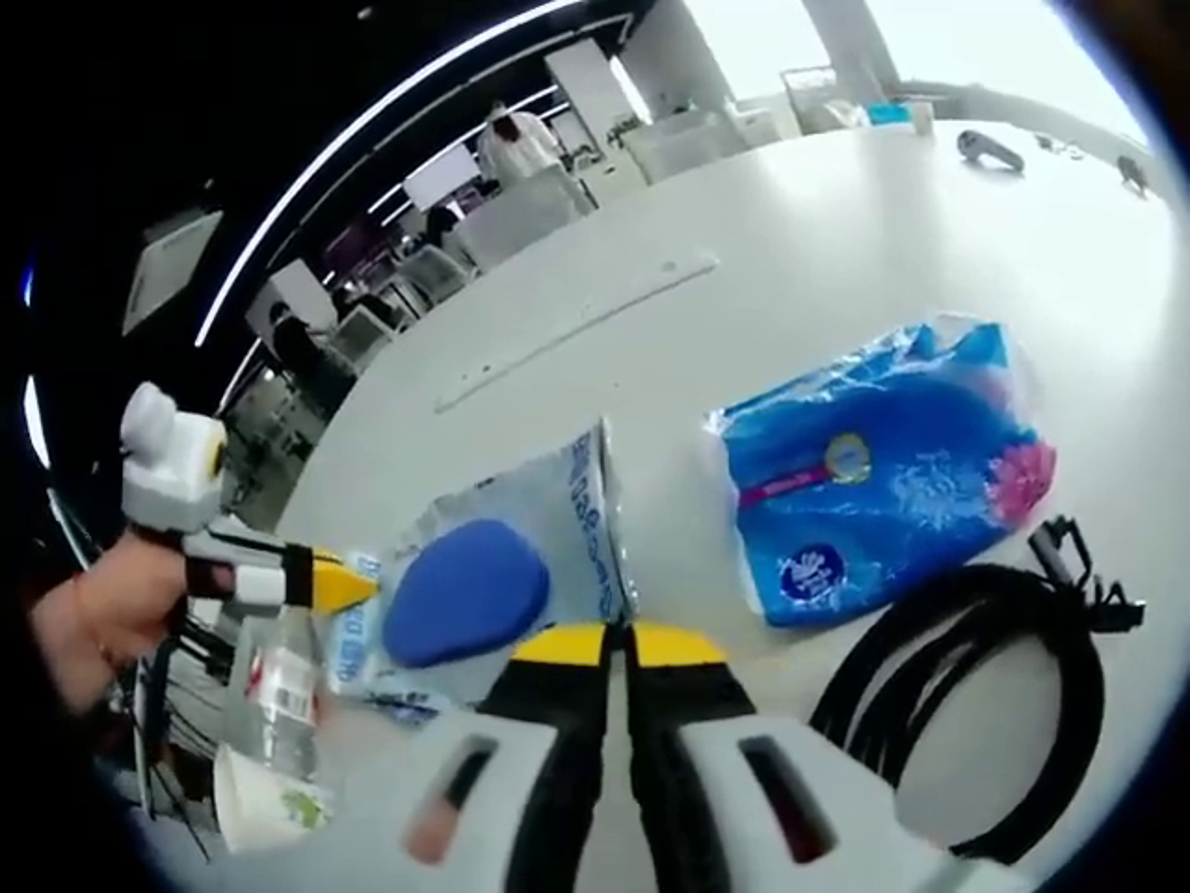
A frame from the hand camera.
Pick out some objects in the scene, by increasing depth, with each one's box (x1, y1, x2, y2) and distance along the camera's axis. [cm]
1. blue tissue pack: [708, 320, 1056, 627]; 10.9 cm
2. blue oval object: [381, 519, 550, 668]; 16.3 cm
3. silver plastic package: [325, 422, 636, 724]; 17.4 cm

